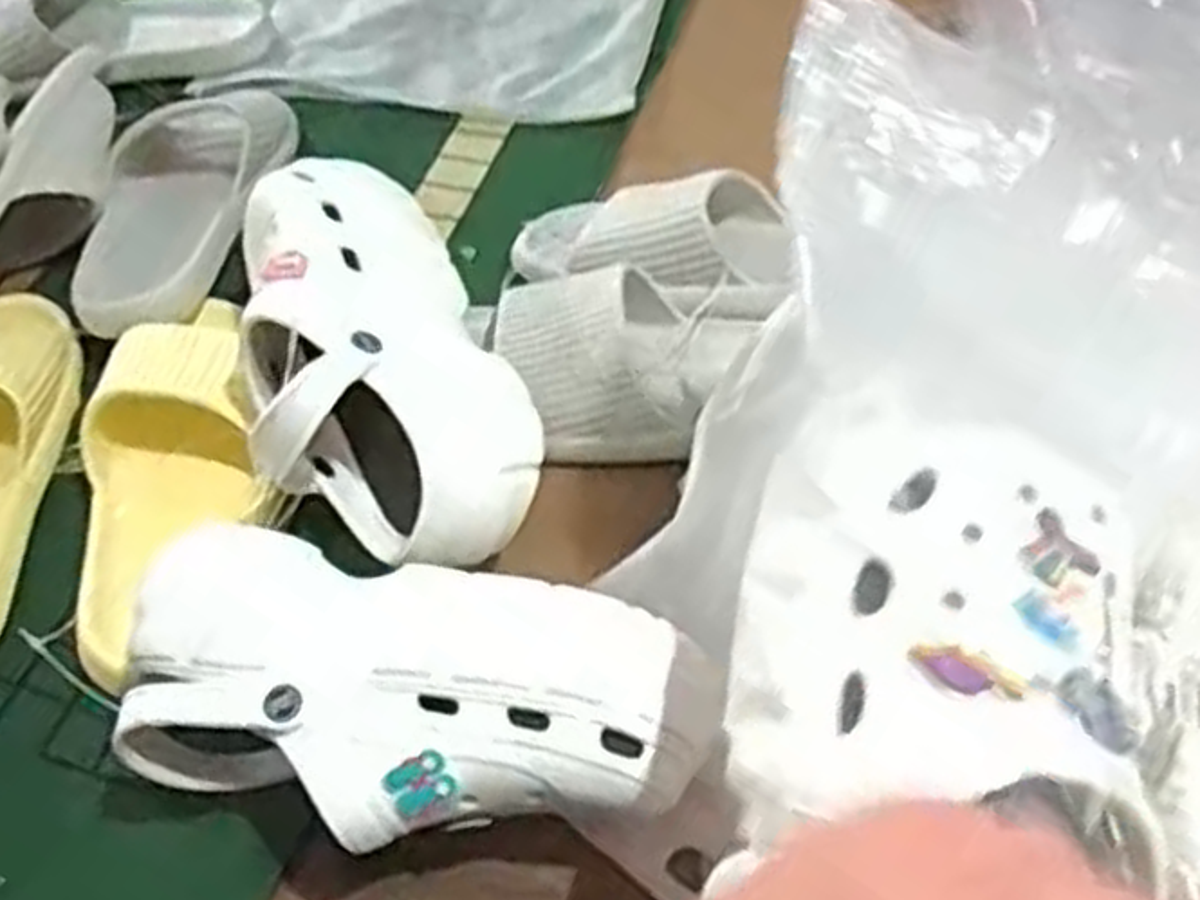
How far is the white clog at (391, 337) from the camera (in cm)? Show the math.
Opposite edges: (259, 180), (477, 565)
Physical size ~ 22.4 cm
Size in pixels = sqrt((477 - 259)**2 + (565 - 180)**2) = 442 px
Focal length ~ 1330 px
Depth = focal length * physical size / size in pixels = 1330 * 22.4 / 442 = 67.4 cm
